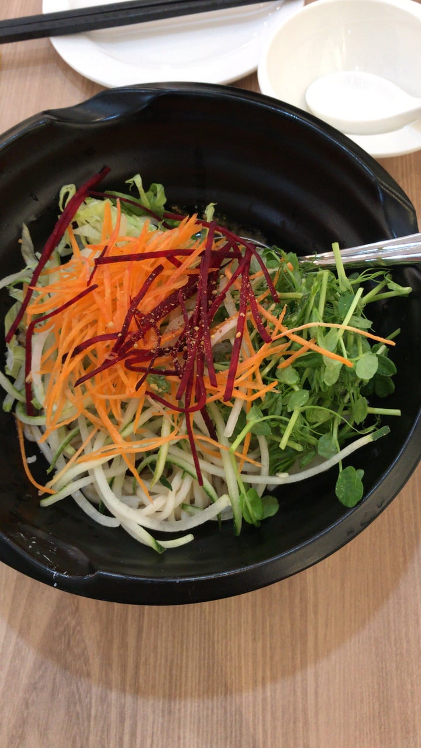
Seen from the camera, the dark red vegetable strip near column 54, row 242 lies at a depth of 12.1 in.
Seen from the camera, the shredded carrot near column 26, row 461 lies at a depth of 11.6 in.
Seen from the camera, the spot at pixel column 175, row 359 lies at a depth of 10.9 in.
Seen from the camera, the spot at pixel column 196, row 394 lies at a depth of 10.7 in.
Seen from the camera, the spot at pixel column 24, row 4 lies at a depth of 16.2 in.
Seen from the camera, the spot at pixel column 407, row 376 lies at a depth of 10.8 in.
